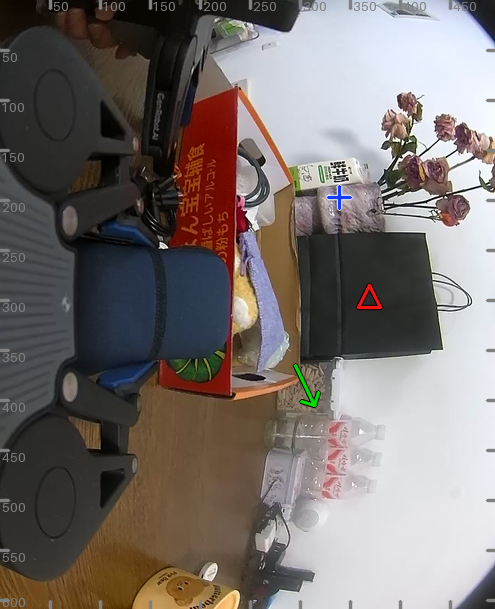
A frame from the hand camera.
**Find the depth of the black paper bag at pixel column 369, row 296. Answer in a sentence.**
From the viewpoint of this photo, the black paper bag at pixel column 369, row 296 is 49.1 centimeters away.

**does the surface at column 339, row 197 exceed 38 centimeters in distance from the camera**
Yes.

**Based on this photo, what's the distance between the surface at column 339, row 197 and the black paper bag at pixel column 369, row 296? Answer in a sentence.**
distance from the surface at column 339, row 197 to the black paper bag at pixel column 369, row 296 is roughly 23.0 centimeters

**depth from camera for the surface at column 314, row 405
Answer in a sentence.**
The camera is separated from the surface at column 314, row 405 by 49.0 centimeters.

